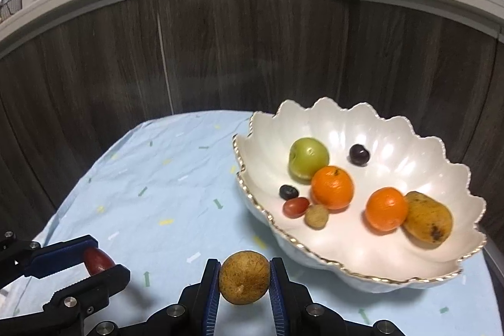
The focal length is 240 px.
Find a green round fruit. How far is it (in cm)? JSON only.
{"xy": [309, 155], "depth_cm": 24.7}
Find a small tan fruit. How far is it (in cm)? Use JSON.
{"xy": [245, 272], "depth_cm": 10.4}
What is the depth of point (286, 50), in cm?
45.4
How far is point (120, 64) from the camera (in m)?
0.364
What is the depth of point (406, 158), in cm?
27.1
